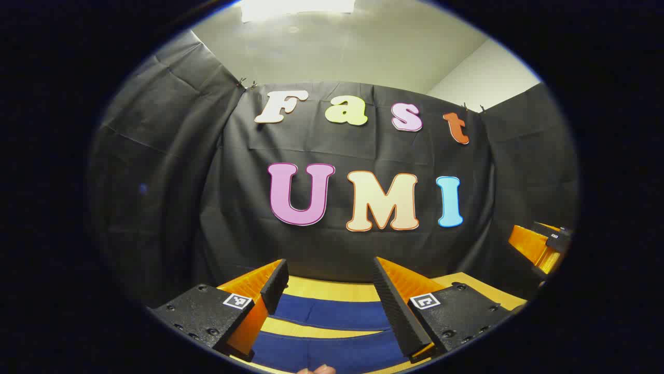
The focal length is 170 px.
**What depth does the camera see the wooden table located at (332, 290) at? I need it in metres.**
0.615 m

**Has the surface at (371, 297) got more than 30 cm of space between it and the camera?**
Yes

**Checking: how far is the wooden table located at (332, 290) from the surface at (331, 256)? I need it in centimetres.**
18.3 cm

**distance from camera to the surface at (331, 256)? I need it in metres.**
0.683 m

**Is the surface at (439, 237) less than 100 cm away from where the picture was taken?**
Yes

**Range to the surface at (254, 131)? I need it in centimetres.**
79.8 cm

